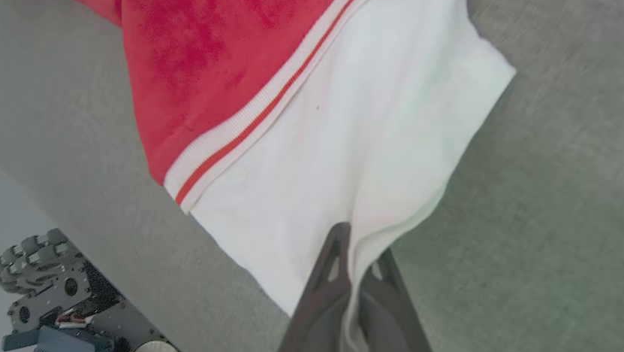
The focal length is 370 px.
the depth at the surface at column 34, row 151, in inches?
10.8 inches
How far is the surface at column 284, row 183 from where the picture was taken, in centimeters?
16.3 centimeters
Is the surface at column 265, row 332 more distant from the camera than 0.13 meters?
yep
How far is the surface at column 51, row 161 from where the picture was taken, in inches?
10.5 inches
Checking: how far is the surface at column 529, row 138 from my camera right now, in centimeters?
14.4 centimeters
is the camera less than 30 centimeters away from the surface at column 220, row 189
yep
